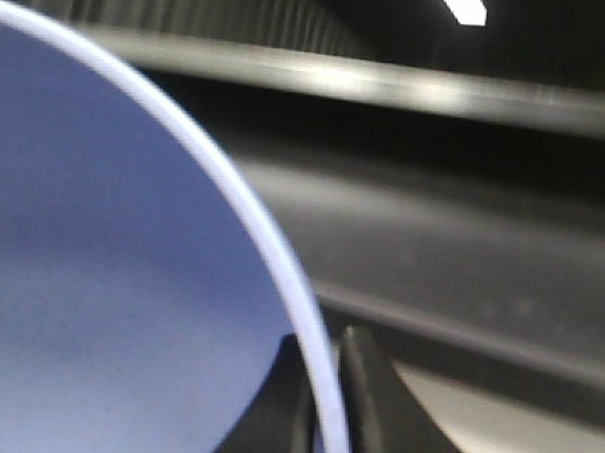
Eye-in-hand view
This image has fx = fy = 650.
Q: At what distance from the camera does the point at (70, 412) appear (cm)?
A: 15.8 cm or so.
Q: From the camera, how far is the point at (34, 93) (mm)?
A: 128 mm.
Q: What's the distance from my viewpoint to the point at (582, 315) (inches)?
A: It's 12.5 in away.
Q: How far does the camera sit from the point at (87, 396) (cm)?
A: 15.7 cm from the camera.
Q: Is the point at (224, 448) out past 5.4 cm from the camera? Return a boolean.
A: true
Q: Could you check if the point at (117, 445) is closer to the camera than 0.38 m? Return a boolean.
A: true
